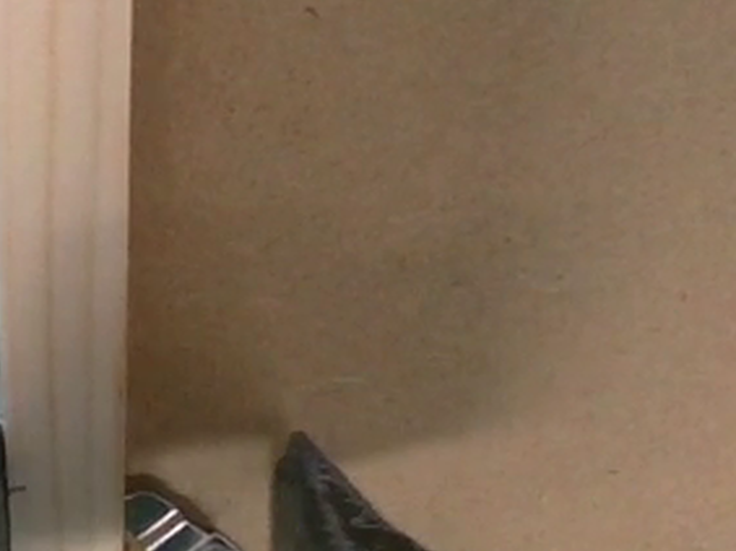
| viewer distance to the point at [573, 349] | 15.8 cm |
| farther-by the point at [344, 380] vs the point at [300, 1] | 2.5 cm |
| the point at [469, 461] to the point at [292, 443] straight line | 3.6 cm |
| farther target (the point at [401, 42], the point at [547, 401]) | the point at [547, 401] |
